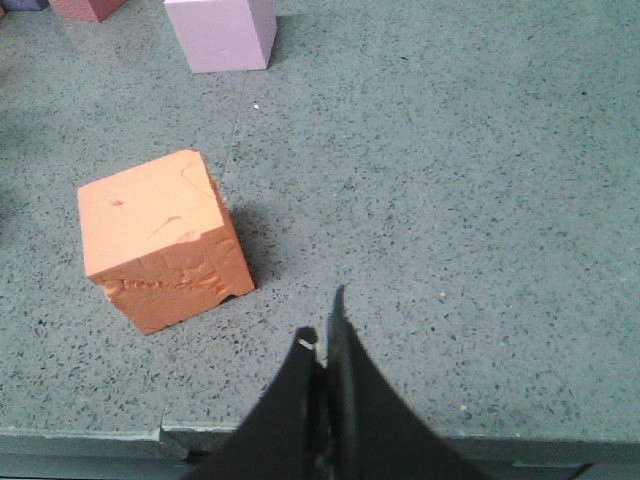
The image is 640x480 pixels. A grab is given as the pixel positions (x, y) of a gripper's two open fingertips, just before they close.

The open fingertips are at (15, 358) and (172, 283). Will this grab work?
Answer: No

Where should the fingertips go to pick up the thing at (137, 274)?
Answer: [[93, 290], [240, 197]]

